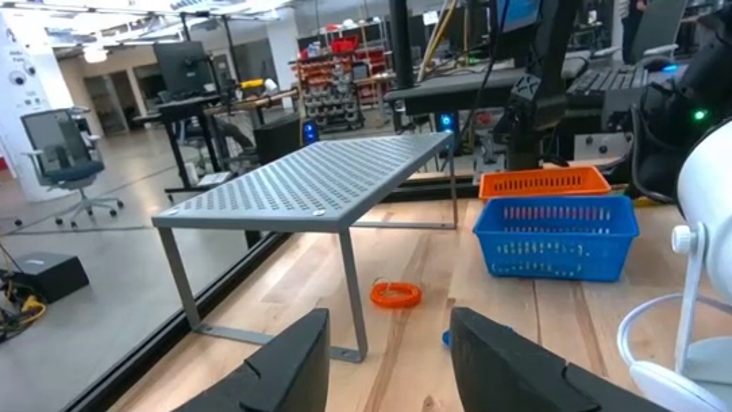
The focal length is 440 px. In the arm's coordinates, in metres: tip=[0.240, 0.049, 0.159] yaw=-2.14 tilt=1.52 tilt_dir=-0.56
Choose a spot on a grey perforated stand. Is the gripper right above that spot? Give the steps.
Grey perforated stand: at (314, 189)
Spot straight below the gripper: below the image
Gap right in the image ~ -0.056 m
Gap up in the image ~ 0.317 m
Image right, in the arm's axes = (cos(yaw), sin(yaw)) = (cos(-2.14), sin(-2.14)) = (-0.539, -0.842)
Image up, in the arm's axes = (-sin(yaw), cos(yaw)) = (0.842, -0.539)
Move = gap right * image right + gap up * image up = -0.056 * (-0.539, -0.842) + 0.317 * (0.842, -0.539) = (0.297, -0.124) m
Target = tip + move = (0.240, 0.049) + (0.297, -0.124) = (0.537, -0.075) m
Distance to move = sqrt(0.297**2 + (-0.124)**2) = 0.322 m
Lined up (within 0.02 m)? 0.322 >= 0.02, so no
